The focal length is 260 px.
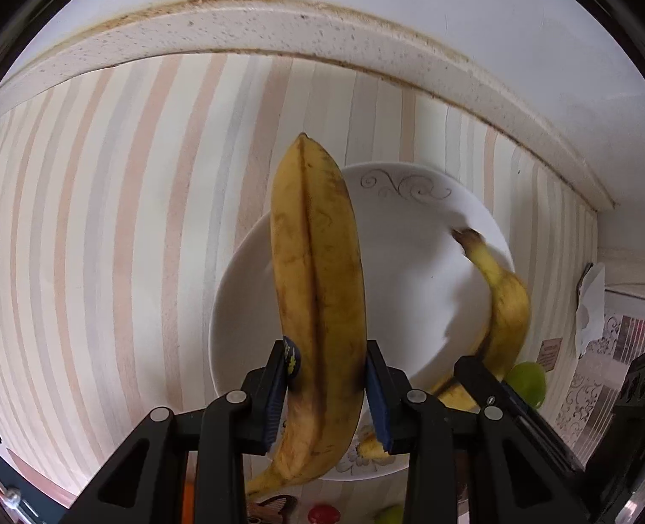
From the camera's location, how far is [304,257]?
0.09 m

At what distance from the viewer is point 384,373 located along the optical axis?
8.4cm

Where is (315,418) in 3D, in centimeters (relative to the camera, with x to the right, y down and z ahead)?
(-0.3, 5.9, 8.6)

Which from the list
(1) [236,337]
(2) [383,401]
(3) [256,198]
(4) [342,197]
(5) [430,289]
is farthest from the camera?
(5) [430,289]

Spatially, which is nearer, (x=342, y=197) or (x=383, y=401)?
(x=383, y=401)

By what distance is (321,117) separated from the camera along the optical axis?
0.15 meters

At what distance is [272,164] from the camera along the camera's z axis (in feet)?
0.47

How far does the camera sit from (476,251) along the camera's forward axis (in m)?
0.14

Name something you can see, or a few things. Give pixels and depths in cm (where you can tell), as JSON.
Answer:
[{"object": "lime", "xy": [528, 384], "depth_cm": 16.5}, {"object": "red fruit", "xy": [323, 515]}, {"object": "white plate", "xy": [246, 314], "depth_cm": 12.2}, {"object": "banana", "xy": [318, 314], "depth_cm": 8.5}]

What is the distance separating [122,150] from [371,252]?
0.574 ft

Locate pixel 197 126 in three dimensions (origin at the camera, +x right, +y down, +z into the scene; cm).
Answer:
(-7.6, -8.5, 13.2)

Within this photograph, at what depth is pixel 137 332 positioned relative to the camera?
0.13m

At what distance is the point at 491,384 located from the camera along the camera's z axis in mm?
109

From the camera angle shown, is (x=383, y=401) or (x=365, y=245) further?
(x=365, y=245)

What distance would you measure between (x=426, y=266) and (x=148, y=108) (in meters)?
0.21

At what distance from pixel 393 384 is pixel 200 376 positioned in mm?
123

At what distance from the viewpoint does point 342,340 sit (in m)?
0.09

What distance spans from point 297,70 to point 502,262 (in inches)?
7.59
